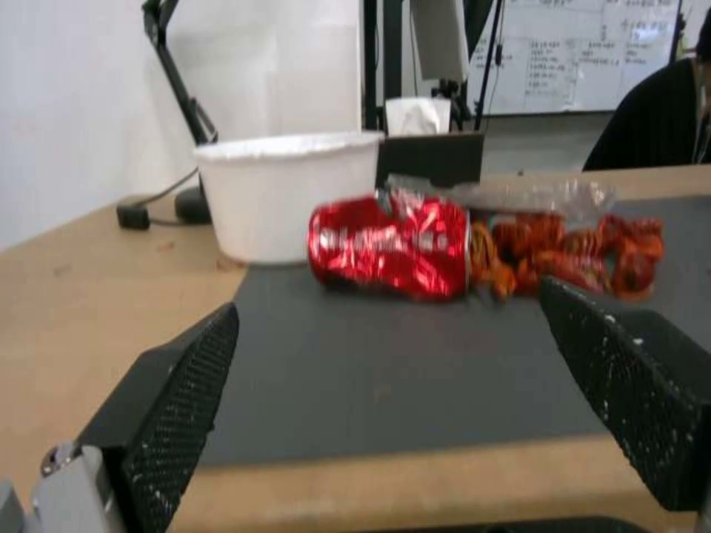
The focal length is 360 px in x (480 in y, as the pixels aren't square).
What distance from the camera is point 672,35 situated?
239.2 cm

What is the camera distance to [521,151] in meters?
2.698

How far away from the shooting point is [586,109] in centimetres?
248.5

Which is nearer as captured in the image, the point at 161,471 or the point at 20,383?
the point at 161,471

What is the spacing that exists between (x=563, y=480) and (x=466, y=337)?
0.108m

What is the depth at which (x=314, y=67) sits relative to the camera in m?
0.723

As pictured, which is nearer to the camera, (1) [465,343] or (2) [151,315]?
(1) [465,343]

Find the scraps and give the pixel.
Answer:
[578,248]

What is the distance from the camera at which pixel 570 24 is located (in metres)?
2.354

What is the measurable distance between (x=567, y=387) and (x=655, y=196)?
0.534m

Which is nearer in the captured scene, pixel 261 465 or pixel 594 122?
pixel 261 465

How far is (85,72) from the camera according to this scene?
27.43 inches

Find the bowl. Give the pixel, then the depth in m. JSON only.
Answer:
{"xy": [288, 196], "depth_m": 0.354}

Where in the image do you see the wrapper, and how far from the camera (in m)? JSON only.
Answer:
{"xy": [388, 248], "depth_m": 0.315}

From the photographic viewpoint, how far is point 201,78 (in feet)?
2.372

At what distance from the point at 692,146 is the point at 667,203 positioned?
142.0 centimetres

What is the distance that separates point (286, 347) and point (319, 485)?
0.106m

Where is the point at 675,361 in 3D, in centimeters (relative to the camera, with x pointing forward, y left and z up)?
(7.5, -6.7, -1.4)

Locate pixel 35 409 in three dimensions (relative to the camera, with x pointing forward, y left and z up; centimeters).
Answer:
(22.3, 20.1, -6.5)

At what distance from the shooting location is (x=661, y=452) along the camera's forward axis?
73mm
